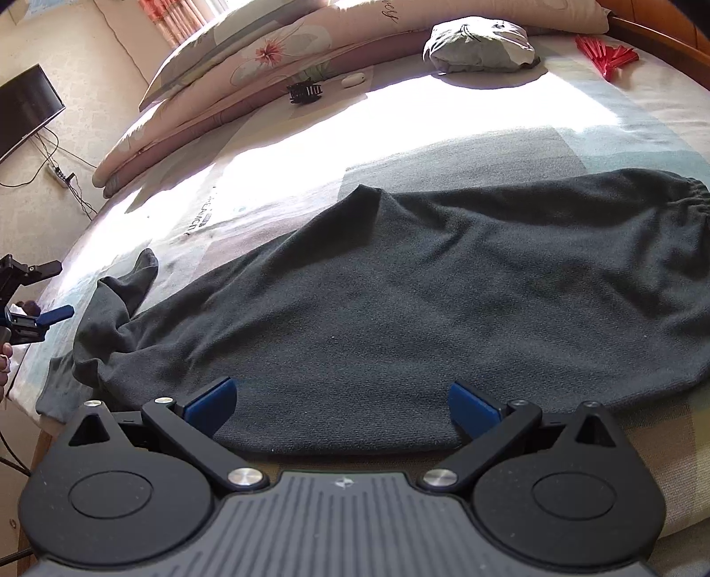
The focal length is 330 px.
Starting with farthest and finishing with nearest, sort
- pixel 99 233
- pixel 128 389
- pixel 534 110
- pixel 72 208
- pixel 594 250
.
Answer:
pixel 72 208 > pixel 99 233 > pixel 534 110 > pixel 128 389 > pixel 594 250

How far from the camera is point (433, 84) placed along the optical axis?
442 mm

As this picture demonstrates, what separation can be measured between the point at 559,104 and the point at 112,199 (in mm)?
1399

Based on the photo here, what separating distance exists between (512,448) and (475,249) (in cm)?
16.0

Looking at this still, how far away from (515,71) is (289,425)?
58.7 cm

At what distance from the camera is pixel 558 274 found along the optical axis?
16.6cm

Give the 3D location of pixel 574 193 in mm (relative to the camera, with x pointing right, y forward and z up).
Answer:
(166, 186, 81)

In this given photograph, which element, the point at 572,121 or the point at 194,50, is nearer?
the point at 572,121

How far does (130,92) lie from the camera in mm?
1718

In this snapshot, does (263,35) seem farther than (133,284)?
Yes

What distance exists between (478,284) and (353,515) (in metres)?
0.168

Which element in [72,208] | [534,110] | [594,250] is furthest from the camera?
[72,208]

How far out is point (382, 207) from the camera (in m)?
0.254

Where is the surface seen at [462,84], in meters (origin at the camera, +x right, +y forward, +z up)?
(0.184, 0.406, 0.342)

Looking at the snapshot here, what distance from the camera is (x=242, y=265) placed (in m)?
0.288

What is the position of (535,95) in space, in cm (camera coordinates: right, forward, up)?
(25.8, 32.1, 28.2)

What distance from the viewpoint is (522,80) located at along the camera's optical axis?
0.359 m

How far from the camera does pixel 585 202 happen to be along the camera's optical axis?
7.07 inches

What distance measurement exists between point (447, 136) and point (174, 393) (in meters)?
0.368

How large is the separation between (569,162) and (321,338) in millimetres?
264

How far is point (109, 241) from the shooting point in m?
0.649

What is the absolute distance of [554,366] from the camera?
0.454 feet

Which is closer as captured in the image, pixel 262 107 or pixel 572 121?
pixel 572 121
